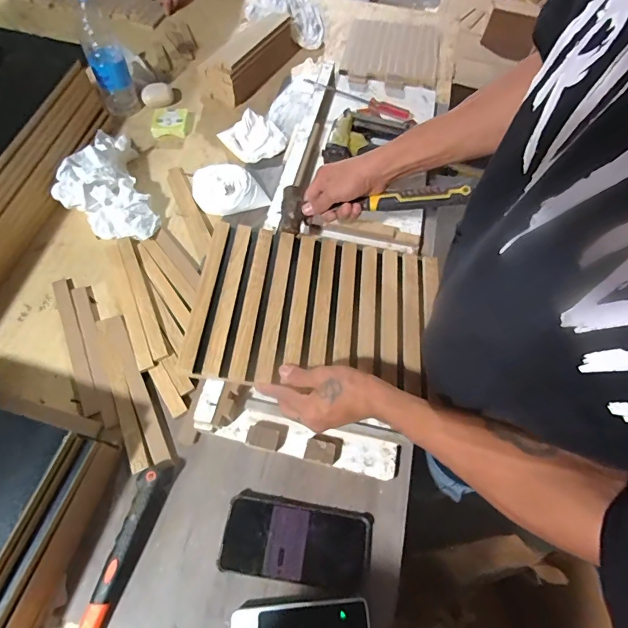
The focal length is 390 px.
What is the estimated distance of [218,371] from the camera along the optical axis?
18.78 inches

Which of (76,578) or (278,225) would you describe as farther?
(278,225)

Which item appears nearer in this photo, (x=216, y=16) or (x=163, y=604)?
(x=163, y=604)

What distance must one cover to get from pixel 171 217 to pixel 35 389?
13.17 inches

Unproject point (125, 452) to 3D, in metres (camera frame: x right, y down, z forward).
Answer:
(-0.235, 0.172, 0.489)

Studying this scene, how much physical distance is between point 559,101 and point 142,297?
549 mm

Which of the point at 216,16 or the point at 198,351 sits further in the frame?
the point at 216,16

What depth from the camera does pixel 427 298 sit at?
21.93 inches

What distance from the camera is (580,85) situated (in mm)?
246

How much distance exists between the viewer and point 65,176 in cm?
60.8

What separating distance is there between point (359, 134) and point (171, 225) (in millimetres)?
384

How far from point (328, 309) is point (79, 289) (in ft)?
1.240

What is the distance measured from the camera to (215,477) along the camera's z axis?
48.9 cm

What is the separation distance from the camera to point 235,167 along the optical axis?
2.273 feet

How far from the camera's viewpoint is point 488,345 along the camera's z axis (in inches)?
13.06

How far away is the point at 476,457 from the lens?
1.115ft

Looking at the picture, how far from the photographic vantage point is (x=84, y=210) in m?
0.641

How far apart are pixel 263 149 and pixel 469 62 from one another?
5.696 feet

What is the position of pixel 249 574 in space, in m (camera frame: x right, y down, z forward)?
(-0.070, 0.284, 0.427)

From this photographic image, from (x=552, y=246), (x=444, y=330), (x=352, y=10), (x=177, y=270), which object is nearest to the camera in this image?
(x=552, y=246)

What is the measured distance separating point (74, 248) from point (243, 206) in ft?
0.929

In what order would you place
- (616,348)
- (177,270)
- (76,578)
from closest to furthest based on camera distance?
(616,348) < (76,578) < (177,270)

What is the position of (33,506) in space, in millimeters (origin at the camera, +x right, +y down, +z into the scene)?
(-277, 189, 386)
